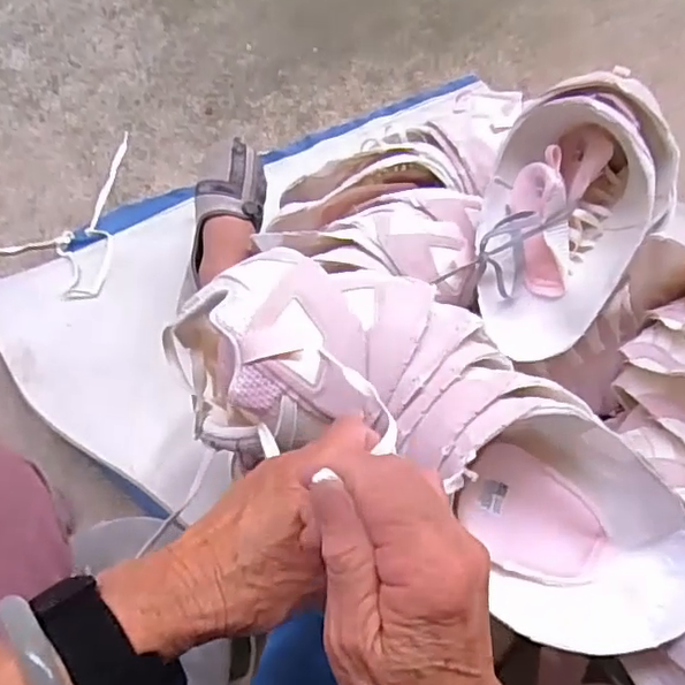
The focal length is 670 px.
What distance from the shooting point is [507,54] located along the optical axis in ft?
3.413

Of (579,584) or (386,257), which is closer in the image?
(579,584)

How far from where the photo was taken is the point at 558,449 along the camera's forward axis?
48.3 centimetres

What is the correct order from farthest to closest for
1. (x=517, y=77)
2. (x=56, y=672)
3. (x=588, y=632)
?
1. (x=517, y=77)
2. (x=588, y=632)
3. (x=56, y=672)

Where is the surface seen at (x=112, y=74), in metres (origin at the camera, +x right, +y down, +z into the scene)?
(-0.347, -0.406, 1.040)

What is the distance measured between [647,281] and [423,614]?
1.787 feet

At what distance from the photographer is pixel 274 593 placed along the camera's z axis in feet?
0.916

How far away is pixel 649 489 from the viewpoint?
473mm

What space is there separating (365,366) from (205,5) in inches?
35.76

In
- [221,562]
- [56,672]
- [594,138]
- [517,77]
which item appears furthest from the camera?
[517,77]

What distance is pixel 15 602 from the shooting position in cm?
25.8

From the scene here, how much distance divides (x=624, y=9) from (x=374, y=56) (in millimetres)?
428

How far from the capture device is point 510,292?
65.9 cm

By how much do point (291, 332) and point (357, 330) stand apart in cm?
4.6

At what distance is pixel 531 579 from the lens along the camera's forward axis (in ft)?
1.570

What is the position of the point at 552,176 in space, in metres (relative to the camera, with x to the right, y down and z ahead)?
(0.192, -0.151, 0.602)

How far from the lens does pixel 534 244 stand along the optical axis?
0.638 metres

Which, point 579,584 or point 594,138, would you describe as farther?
point 594,138

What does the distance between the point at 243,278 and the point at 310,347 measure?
0.063 meters

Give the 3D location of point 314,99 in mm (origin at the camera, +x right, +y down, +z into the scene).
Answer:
(-40, -361, 1003)

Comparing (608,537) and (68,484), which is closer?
(608,537)

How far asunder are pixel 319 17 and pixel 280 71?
0.121 meters

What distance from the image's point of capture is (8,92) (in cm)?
102.9
